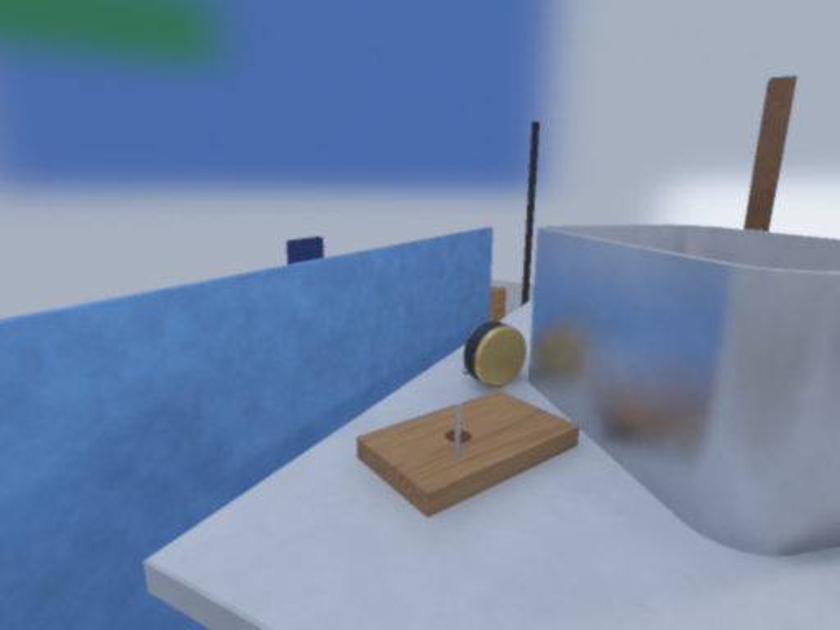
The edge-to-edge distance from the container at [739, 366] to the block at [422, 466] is 2.1 cm.
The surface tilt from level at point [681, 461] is 90 degrees.
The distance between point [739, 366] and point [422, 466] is 25.6 cm.
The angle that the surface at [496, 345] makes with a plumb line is 1 degree.
